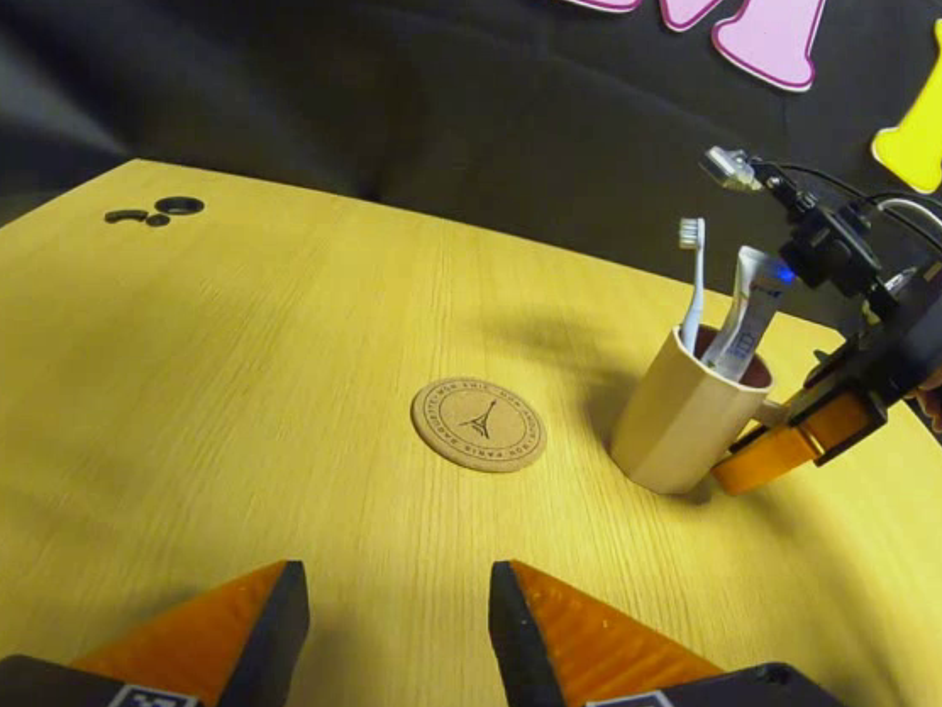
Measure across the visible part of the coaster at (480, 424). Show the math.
True size ≈ 9.1 cm
Opposite edges: (413, 396), (540, 453)
Size in pixels = √((540 - 413)² + (453 - 396)²) = 139 px
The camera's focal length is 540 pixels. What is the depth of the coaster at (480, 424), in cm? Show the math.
Depth = focal length · true size / size in pixels = 540 · 9.1 / 139 = 35.4 cm
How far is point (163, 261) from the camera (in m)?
0.43
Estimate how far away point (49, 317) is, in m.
0.32
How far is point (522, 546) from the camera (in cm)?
26.1
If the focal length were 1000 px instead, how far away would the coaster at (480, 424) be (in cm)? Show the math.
Depth = focal length · true size / size in pixels = 1000 · 9.1 / 139 = 65.5 cm
